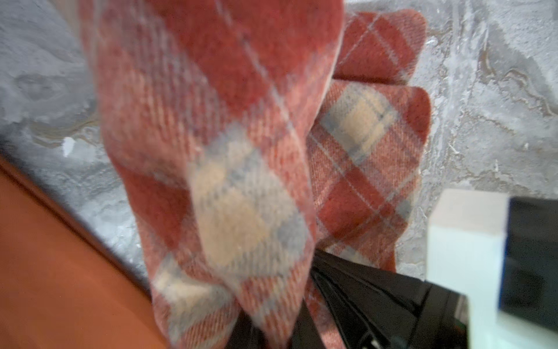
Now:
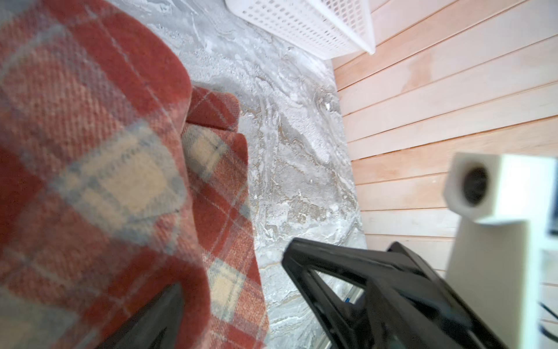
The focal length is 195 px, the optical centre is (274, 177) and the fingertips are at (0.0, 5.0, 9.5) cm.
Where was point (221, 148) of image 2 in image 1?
[388, 117]
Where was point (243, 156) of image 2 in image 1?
[422, 129]
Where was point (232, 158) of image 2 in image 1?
[403, 132]
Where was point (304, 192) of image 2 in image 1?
[506, 165]
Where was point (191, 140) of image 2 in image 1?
[348, 106]
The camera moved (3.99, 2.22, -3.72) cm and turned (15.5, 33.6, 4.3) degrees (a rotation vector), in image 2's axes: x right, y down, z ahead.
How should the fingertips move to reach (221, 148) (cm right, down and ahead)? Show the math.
In image 1: (388, 117)
Lens distortion: small
Without the rotation = (388, 117) rotated by (-15.5, -33.6, -4.3) degrees = (258, 174)
Disparity in x = 258 - 221 = 37 px
Pixels from centre = 258 - 274 = -16 px
Depth = (focal length * move right - pixels from centre * move ahead) / disparity = (195 * 3.99 - (-16) * (-3.72)) / 37 = (778.05 - 59.52) / 37 = 718.53 / 37 = 19.4 cm
Right of the camera ≈ -5.3 cm
Down from the camera ≈ -2.7 cm
From the fingertips = (right, down, depth) - fingertips = (-5.3, -2.7, 19.4) - (0.0, 5.0, 9.5) = (-5.3, -7.7, 9.9) cm
Between the fingers? no
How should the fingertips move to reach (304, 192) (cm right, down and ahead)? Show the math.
In image 1: (506, 165)
Lens distortion: small
Without the rotation = (506, 165) rotated by (-15.5, -33.6, -4.3) degrees = (333, 206)
Disparity in x = 333 - 304 = 29 px
Pixels from centre = 333 - 274 = 59 px
Depth = (focal length * move right - pixels from centre * move ahead) / disparity = (195 * 3.99 - 59 * (-3.72)) / 29 = (778.05 - (-219.48)) / 29 = 997.53 / 29 = 34.4 cm
Right of the camera ≈ 5.3 cm
Down from the camera ≈ 2.4 cm
From the fingertips = (right, down, depth) - fingertips = (5.3, 2.4, 34.4) - (0.0, 5.0, 9.5) = (5.3, -2.6, 24.9) cm
Between the fingers? no
